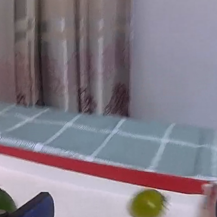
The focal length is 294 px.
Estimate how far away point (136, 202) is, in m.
0.30
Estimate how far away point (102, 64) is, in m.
1.13
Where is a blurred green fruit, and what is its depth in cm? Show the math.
Pixel: (148, 205)
Edge pixels: (134, 195), (161, 215)
Size in the image = √((161 − 134)² + (215 − 195)²) = 34 px
Actual size ≈ 3.5 cm
Distance from the camera = focal length × actual size ÷ size in the image = 294 × 3.5 ÷ 34 = 30.3 cm
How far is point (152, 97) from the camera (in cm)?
130.2
